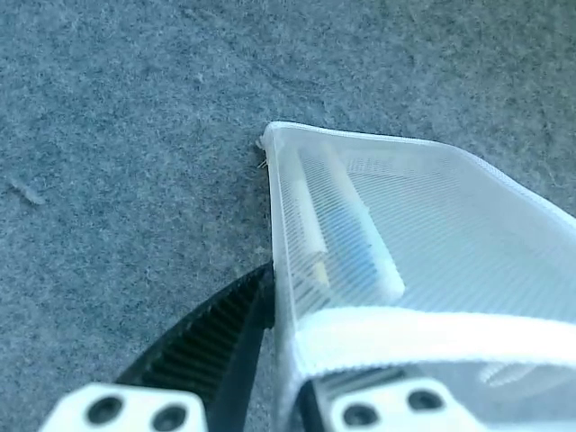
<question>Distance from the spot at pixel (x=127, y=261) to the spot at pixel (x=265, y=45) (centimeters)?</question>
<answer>About 17.3 cm</answer>
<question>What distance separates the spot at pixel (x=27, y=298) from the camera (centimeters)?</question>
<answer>About 25.6 cm</answer>
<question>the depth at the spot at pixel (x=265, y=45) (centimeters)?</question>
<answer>About 28.3 cm</answer>
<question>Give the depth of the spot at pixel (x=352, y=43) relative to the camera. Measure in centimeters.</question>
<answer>About 28.9 cm</answer>
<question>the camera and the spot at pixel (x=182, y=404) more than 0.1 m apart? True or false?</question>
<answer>False</answer>
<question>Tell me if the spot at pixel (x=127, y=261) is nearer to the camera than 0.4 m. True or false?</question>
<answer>True</answer>
